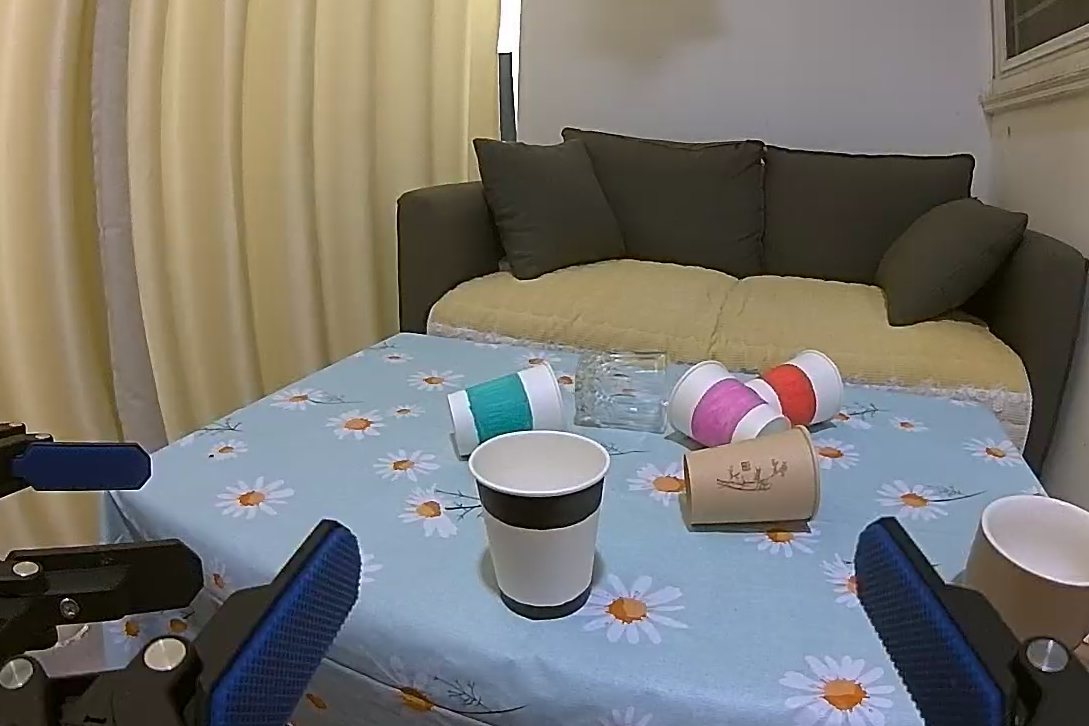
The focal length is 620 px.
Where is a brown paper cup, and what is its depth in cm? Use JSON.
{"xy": [757, 481], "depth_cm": 40.1}
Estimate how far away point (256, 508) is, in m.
0.414
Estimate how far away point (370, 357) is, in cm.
76.0
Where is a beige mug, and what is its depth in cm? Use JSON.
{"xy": [1073, 562], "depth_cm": 27.0}
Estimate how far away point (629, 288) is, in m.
1.271
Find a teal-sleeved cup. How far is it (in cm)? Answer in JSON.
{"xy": [523, 400], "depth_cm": 50.8}
